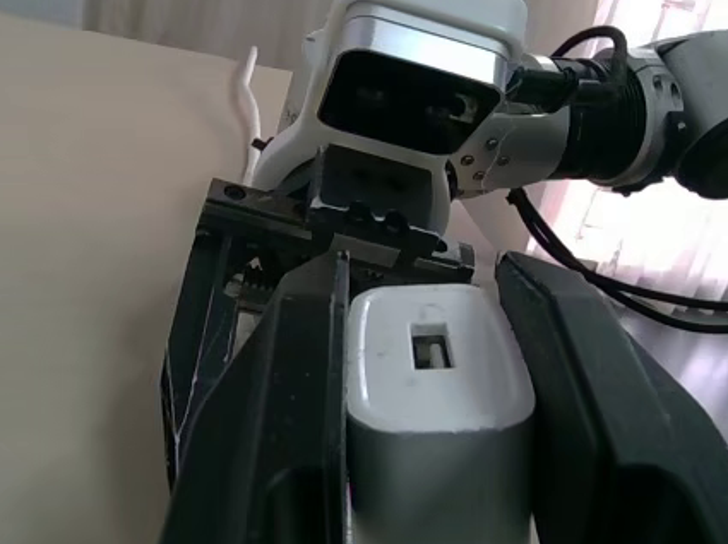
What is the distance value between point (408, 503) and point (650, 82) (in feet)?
0.868

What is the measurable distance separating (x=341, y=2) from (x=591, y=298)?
10.0 cm

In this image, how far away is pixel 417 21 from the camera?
147 mm

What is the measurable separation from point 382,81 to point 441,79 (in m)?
0.014

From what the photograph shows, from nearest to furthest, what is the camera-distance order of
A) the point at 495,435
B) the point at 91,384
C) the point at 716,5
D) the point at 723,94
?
1. the point at 495,435
2. the point at 91,384
3. the point at 723,94
4. the point at 716,5

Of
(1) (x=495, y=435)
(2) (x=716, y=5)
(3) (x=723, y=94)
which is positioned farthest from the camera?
(2) (x=716, y=5)

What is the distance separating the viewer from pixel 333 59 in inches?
6.06

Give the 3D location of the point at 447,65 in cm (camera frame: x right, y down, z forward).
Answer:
(1.9, -4.6, 14.8)

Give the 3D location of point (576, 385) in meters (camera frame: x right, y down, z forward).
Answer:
(0.021, 0.011, 0.067)

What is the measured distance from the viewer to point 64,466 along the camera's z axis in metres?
0.173

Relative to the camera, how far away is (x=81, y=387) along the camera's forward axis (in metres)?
0.197

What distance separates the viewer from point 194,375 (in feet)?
0.486

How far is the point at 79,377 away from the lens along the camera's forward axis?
200 mm

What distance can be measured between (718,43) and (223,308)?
0.857ft

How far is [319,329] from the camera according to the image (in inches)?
3.04

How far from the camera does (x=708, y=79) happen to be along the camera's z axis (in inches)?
11.47

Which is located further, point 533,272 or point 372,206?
point 372,206

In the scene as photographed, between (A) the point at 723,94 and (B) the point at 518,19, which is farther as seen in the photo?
(A) the point at 723,94

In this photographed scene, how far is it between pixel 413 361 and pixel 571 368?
0.020 meters

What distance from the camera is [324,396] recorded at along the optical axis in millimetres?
67

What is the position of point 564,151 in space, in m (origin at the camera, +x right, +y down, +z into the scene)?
(0.088, -0.053, 0.295)

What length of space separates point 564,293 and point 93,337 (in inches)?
6.95

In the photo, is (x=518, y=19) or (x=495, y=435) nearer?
(x=495, y=435)
